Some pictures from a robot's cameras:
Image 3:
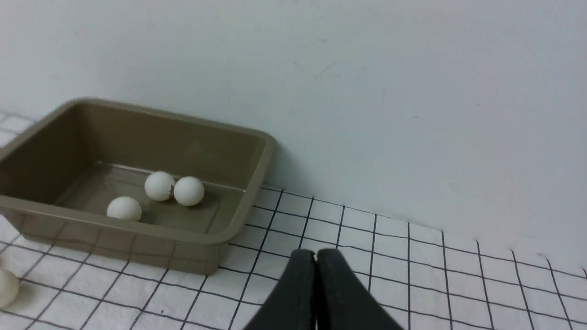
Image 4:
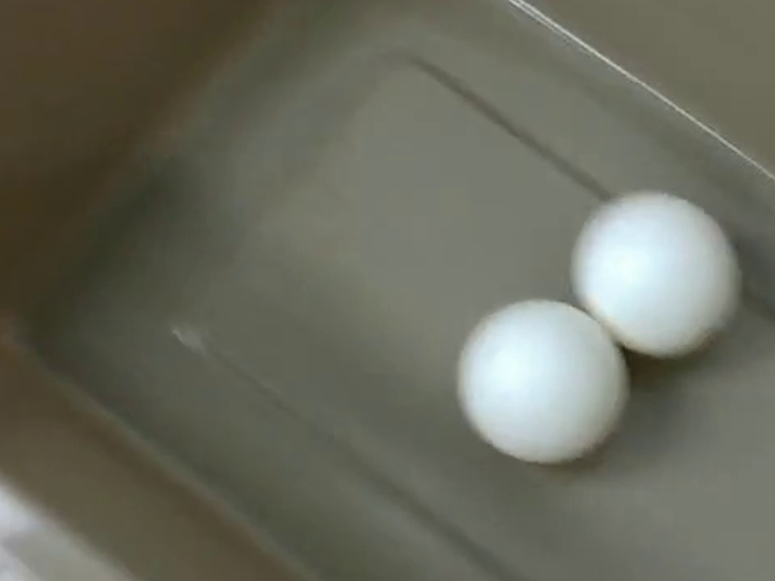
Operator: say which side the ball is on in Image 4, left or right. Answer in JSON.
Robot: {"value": "right"}
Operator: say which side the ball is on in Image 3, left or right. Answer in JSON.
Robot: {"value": "left"}
